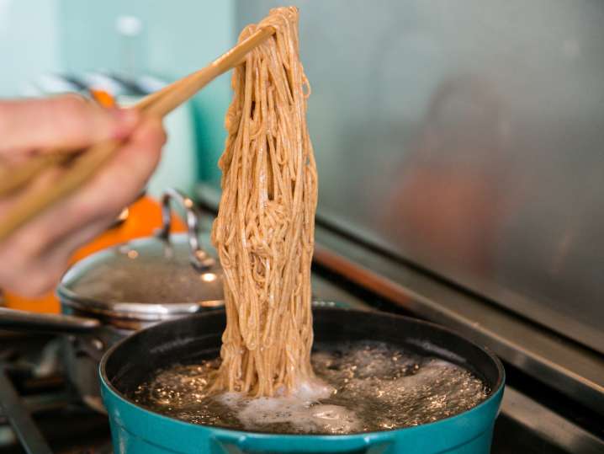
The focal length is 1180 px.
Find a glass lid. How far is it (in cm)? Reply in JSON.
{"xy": [148, 274], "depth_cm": 104.9}
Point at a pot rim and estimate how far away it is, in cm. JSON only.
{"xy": [240, 431], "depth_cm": 72.8}
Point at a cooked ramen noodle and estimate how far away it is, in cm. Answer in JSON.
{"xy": [266, 220], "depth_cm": 82.7}
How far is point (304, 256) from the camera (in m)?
0.860
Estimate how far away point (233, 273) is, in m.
0.846
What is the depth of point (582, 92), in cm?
94.5
